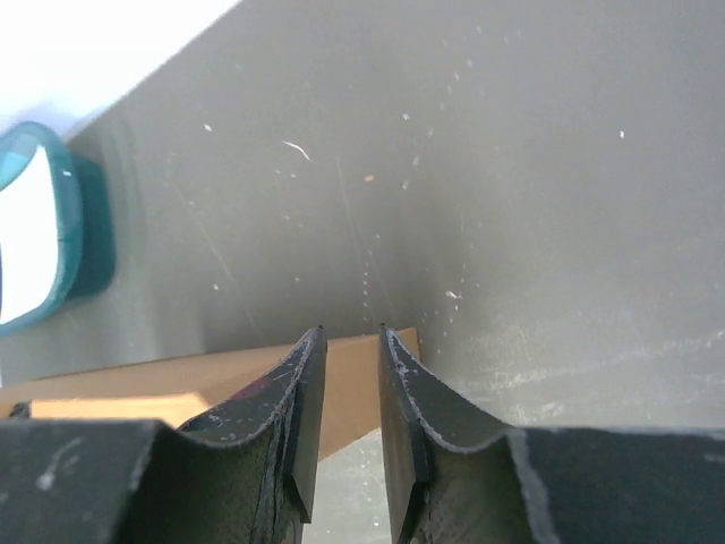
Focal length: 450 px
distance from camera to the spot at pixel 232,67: 0.500 m
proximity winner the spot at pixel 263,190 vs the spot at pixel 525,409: the spot at pixel 525,409
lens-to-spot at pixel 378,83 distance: 0.411 m
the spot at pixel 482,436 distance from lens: 0.067 m
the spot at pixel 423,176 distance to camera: 0.387 m
